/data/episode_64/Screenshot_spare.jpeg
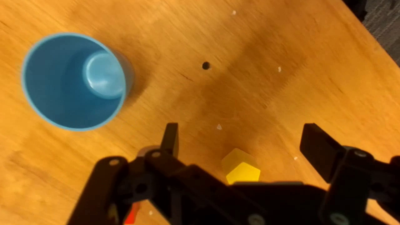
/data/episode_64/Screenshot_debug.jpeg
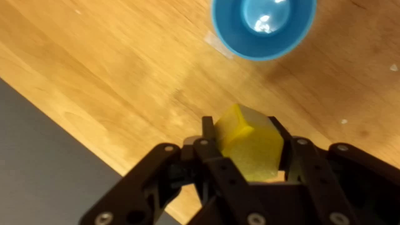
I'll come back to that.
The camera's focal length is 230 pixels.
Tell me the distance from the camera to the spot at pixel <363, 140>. Roughly 27.9 cm
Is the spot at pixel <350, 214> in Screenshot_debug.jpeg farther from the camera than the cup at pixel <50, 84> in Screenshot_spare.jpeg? No
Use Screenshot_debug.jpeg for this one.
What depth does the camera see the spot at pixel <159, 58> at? Roughly 32.5 cm
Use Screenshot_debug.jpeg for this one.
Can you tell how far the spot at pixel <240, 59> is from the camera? Roughly 28.9 cm
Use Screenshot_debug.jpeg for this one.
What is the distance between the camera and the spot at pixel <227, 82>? Roughly 30.6 cm
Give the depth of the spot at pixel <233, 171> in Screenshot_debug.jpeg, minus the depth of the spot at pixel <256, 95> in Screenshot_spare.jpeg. -19.0 cm
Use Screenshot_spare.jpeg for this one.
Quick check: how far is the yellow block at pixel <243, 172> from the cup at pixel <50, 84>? Roughly 21.9 cm
